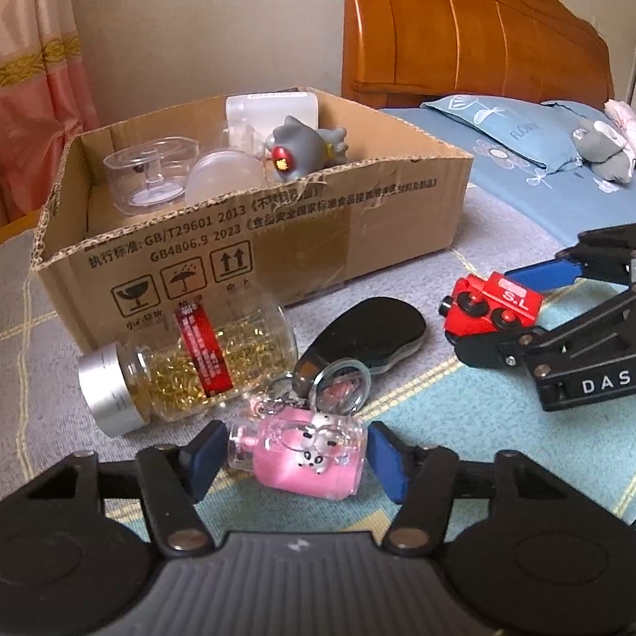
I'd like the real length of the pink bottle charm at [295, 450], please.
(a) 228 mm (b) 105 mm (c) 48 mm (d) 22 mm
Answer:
c
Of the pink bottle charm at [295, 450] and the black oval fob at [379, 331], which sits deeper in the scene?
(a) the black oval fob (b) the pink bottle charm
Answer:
a
